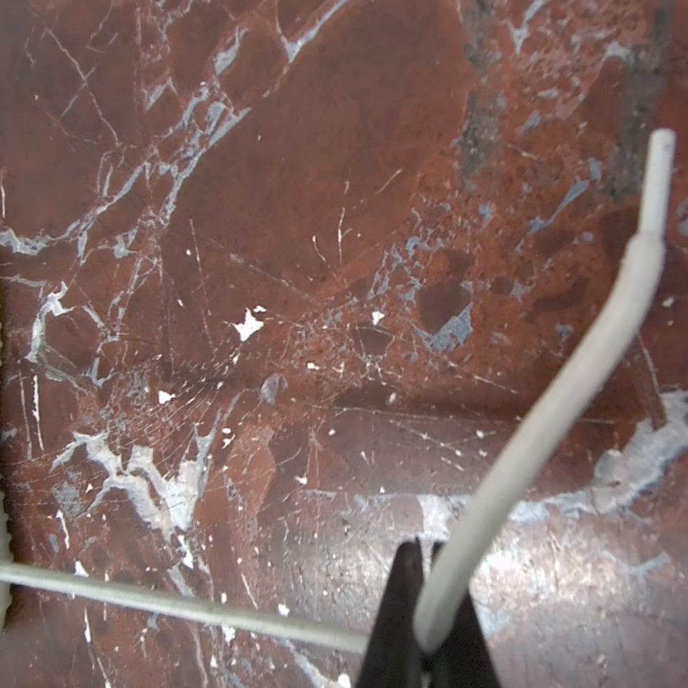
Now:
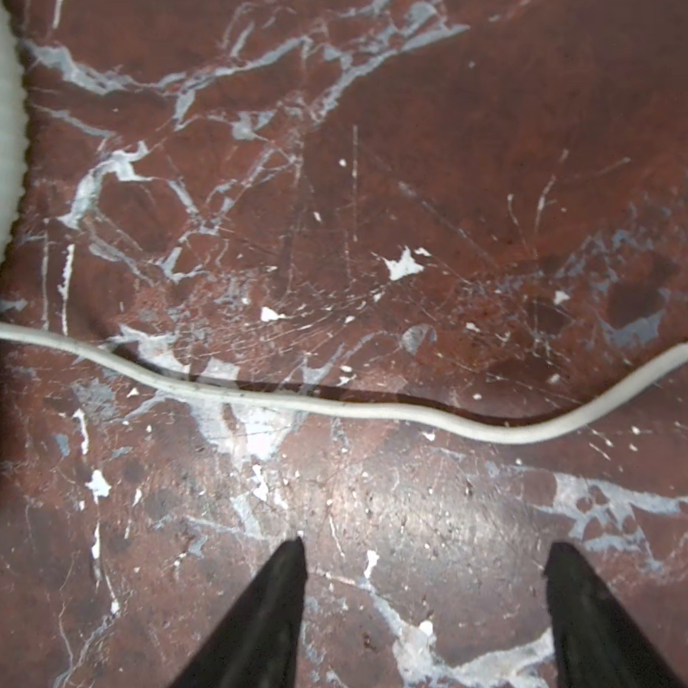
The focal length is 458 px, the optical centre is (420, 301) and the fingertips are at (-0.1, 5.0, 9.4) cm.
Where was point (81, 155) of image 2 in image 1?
[31, 305]
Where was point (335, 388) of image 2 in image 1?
[222, 451]
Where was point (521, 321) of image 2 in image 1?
[350, 349]
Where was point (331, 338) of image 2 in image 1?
[210, 405]
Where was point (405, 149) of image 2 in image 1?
[228, 225]
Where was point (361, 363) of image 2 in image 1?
[236, 423]
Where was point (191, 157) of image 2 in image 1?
[93, 282]
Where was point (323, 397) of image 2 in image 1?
[215, 461]
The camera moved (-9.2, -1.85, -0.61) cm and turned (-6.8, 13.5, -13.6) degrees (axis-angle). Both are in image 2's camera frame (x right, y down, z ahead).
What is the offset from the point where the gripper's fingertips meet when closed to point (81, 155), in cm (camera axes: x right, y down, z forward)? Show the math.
Same point in image 1: (31, 305)
Lens distortion: small
With the camera's turn undone = (31, 305) rotated by (6.8, -13.5, 13.6) degrees = (-197, 107)
Disparity in x = -197 - 81 = -278 px
Pixels from centre = -197 - 420 = -617 px
Depth = (focal length · move right - pixels from centre · move ahead) / disparity = (458 · (-9.2) - (-617) · (-0.61)) / (-278) = (-4213.6 - 376.37) / (-278) = -4589.97 / (-278) = 16.5 cm
Right of the camera ≈ -12.2 cm
Down from the camera ≈ -4.9 cm
From the fingertips = (right, down, depth) - fingertips = (-12.2, -4.9, 16.5) - (-0.1, 5.0, 9.4) = (-12.1, -9.9, 7.1) cm
Between the fingers? no
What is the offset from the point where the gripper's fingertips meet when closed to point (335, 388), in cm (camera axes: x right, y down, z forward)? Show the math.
Same point in image 1: (222, 451)
Lens distortion: small
With the camera's turn undone = (222, 451) rotated by (6.8, -13.5, 13.6) degrees = (56, 341)
Disparity in x = 56 - 335 = -279 px
Pixels from centre = 56 - 420 = -364 px
Depth = (focal length · move right - pixels from centre · move ahead) / disparity = (458 · (-9.2) - (-364) · (-0.61)) / (-279) = (-4213.6 - 222.04) / (-279) = -4435.64 / (-279) = 15.9 cm
Right of the camera ≈ -2.9 cm
Down from the camera ≈ 2.8 cm
From the fingertips = (right, down, depth) - fingertips = (-2.9, 2.8, 15.9) - (-0.1, 5.0, 9.4) = (-2.8, -2.2, 6.5) cm
Between the fingers? no
